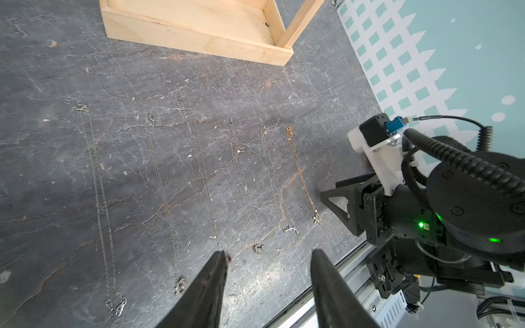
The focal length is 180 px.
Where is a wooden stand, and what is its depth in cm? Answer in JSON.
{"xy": [234, 29], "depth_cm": 35.9}
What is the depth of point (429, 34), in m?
0.529
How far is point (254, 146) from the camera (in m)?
0.302
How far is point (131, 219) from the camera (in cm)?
19.4
